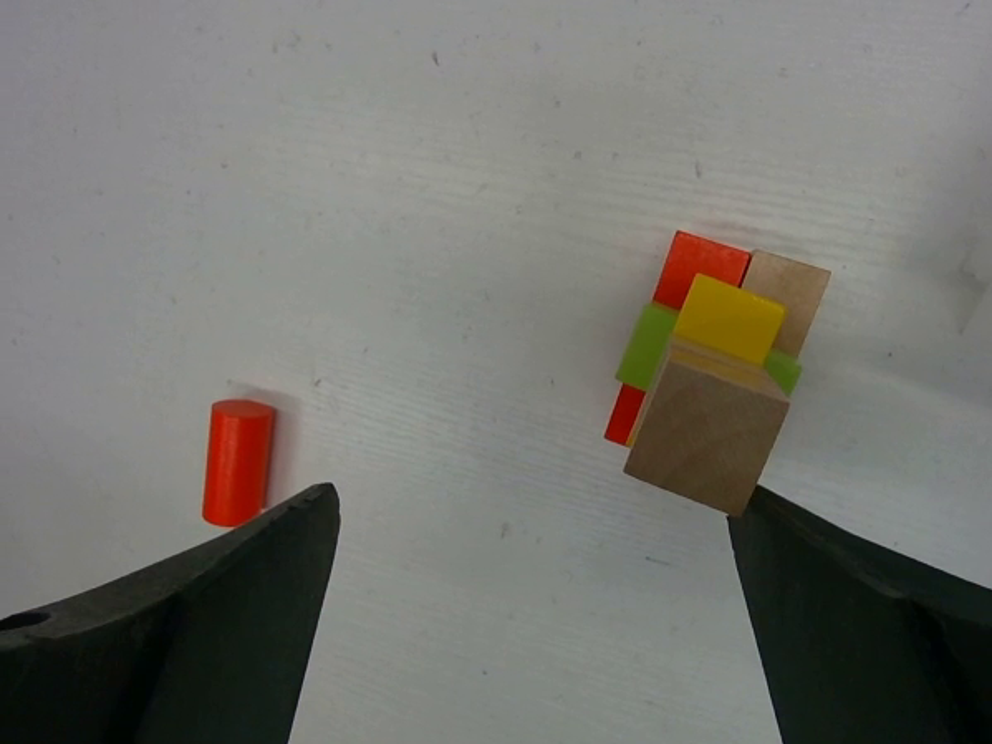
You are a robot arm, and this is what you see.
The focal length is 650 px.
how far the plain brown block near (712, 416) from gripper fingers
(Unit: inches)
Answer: 1.7 in.
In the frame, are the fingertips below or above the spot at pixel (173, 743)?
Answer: Above.
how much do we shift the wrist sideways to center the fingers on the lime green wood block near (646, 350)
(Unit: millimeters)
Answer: Right: 32 mm.
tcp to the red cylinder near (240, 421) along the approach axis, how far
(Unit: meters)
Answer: 0.085 m.
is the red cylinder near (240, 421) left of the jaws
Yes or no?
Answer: Yes.
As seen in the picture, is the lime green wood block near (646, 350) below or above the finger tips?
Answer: Above.
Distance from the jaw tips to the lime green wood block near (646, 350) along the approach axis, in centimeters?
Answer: 5.6 cm.
